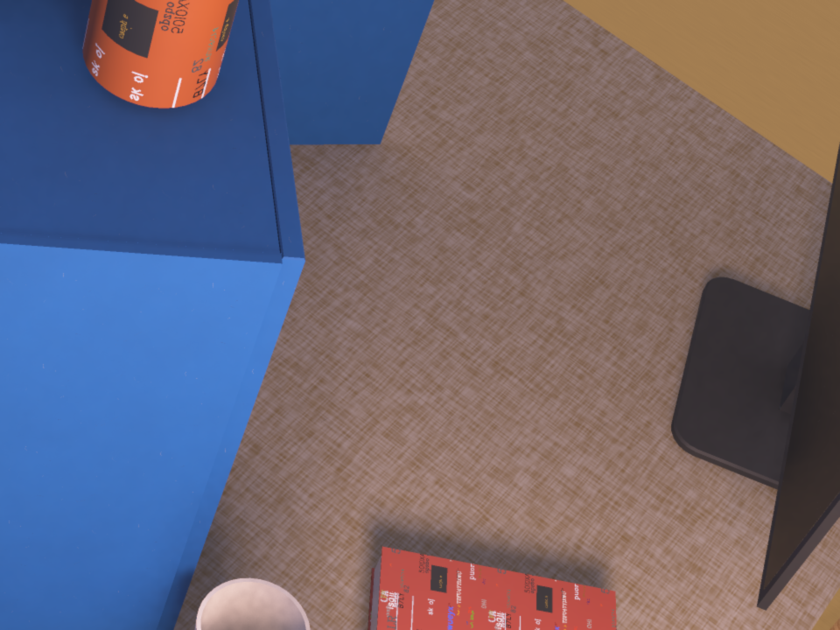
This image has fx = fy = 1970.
1. What depth does the camera see the surface at (829, 320) at (m)? Tell me briefly.
Approximately 1.66 m.
2. What distance is the surface at (190, 44) from the camera at (m)? Answer in a sentence.
It's about 1.14 m away.
3. How far is the surface at (45, 139) from where the picture was taken (m)? Tell me briefly.
Roughly 1.14 m.
